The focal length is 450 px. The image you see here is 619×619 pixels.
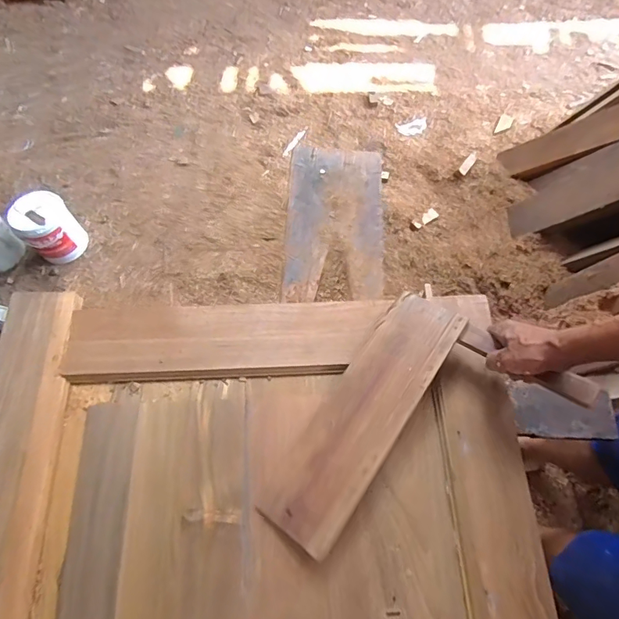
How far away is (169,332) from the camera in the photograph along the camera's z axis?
721 millimetres

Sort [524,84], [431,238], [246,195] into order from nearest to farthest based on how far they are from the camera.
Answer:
[431,238] < [246,195] < [524,84]

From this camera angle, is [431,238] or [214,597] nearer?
[214,597]

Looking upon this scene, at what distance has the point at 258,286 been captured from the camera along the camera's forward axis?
161.4 centimetres

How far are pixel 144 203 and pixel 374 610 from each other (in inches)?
62.79

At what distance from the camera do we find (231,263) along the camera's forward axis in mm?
1649

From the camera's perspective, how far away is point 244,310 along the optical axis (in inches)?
29.04

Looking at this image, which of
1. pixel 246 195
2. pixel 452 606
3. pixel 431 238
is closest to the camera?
pixel 452 606

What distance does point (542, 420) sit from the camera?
70.9cm

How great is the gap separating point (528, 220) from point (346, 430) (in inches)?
44.34

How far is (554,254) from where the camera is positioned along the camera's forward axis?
1.345 m

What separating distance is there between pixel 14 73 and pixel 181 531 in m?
2.351

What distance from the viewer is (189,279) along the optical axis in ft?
5.315

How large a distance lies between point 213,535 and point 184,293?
42.89 inches

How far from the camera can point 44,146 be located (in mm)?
1905

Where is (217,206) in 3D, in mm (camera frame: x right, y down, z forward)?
(-358, -401, 1739)

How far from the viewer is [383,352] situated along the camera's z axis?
0.676m

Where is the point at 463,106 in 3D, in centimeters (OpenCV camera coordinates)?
(67.2, -88.7, 193.1)

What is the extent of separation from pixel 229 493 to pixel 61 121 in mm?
1975

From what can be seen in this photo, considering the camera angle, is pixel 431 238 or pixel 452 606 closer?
pixel 452 606

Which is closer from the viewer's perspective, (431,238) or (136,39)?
(431,238)

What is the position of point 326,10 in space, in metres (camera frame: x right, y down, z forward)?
(0.083, -1.472, 2.181)

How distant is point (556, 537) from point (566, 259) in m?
0.808
